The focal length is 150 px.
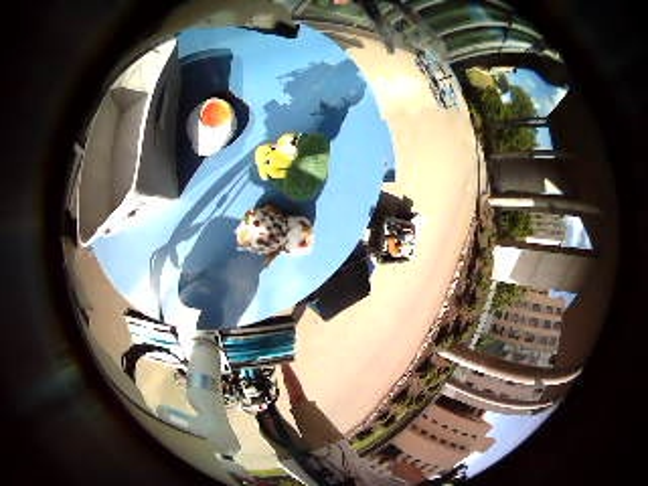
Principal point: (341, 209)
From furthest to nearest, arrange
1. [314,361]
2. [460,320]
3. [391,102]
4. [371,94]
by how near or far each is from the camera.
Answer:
[460,320] → [391,102] → [314,361] → [371,94]

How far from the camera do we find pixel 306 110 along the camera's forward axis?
13.59 inches

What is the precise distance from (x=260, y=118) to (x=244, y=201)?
0.20 metres

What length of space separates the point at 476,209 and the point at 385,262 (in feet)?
18.46

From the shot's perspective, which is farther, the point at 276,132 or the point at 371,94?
the point at 371,94

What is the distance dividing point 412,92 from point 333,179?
10.253ft

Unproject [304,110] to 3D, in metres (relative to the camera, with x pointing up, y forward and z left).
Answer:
(0.302, 0.342, 0.092)

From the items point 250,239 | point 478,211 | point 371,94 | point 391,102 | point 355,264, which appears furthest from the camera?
point 478,211

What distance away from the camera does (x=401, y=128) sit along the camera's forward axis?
183.0 cm

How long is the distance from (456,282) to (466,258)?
0.95 meters

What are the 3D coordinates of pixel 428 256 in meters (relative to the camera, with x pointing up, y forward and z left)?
(-0.564, 2.400, -1.546)

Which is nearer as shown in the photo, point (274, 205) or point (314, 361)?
point (274, 205)

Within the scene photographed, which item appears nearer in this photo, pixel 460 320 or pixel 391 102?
pixel 391 102

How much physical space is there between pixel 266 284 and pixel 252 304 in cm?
6.4

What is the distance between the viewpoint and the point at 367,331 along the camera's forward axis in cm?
169.0

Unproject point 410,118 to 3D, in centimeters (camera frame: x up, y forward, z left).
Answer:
(165.7, 196.2, -111.2)

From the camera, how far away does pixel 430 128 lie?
7.759ft

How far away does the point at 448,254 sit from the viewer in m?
3.04

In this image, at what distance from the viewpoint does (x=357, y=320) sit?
1566 millimetres

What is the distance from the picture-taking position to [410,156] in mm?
1939

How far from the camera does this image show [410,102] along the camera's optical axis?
6.525 ft

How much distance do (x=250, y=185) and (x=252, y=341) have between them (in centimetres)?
43.4

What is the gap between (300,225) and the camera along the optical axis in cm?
29.6
